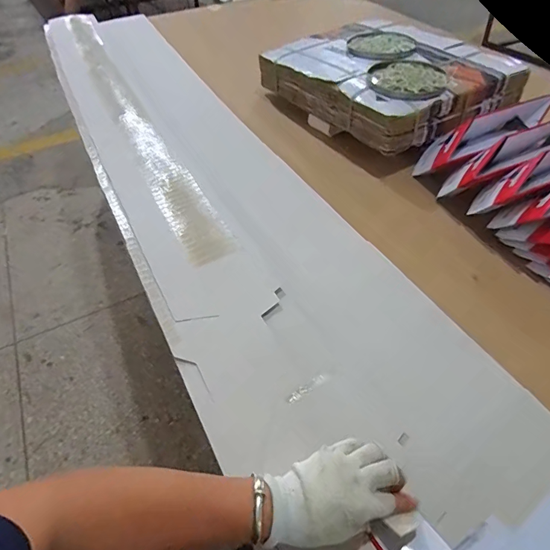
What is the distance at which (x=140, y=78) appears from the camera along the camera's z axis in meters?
1.70

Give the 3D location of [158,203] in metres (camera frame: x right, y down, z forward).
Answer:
(-0.224, -0.138, 0.782)

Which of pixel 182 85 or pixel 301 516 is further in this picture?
pixel 182 85

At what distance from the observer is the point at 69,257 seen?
1.84 metres

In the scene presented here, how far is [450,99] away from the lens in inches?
33.10

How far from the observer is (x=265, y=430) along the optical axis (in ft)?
1.65

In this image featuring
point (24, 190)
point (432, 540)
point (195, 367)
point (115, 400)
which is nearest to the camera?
point (432, 540)

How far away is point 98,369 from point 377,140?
3.836 feet

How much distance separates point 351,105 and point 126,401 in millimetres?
1108

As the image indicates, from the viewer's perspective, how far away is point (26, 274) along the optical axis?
1.76 meters

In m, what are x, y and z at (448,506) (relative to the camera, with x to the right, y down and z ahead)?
(0.179, 0.240, 0.420)

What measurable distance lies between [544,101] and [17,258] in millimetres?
2036

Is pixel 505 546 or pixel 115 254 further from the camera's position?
pixel 115 254

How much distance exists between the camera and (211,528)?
0.34 metres

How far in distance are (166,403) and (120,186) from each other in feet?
2.51

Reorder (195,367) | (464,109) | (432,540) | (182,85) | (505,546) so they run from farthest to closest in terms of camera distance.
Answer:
(182,85) > (464,109) > (195,367) > (432,540) > (505,546)

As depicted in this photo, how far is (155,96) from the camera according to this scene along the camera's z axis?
5.699ft

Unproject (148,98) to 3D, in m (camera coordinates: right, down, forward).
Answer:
(-0.541, -0.752, 1.730)

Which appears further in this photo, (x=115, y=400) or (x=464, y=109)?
(x=115, y=400)

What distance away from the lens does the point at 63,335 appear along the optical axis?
5.017ft

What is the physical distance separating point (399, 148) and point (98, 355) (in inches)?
47.40

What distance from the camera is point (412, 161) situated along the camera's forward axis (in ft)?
2.89

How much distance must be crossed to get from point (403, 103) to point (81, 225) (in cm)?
168.8
